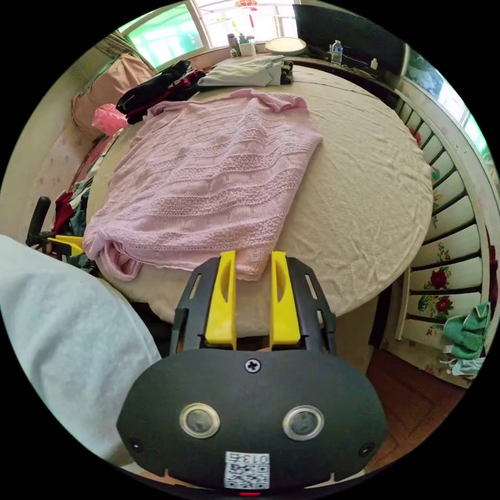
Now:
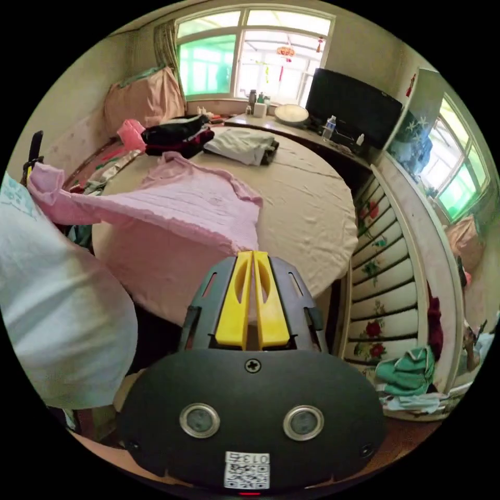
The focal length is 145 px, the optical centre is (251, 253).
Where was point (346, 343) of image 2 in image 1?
[408, 296]
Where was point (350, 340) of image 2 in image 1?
[413, 292]
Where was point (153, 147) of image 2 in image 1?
[135, 112]
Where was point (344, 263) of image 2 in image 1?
[431, 196]
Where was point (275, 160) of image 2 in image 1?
[295, 79]
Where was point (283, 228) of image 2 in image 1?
[355, 145]
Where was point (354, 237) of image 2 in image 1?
[426, 164]
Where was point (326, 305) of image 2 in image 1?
hidden
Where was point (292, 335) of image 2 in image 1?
on the gripper
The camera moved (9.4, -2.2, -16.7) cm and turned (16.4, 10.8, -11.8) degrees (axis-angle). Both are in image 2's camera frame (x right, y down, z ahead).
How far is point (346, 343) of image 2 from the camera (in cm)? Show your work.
Same point in image 1: (408, 296)
Lens distortion: too large to triangulate
Estimated depth ≈ 69.1 cm
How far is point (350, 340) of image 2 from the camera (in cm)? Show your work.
Same point in image 1: (413, 292)
Lens distortion: too large to triangulate
Estimated depth ≈ 67.0 cm
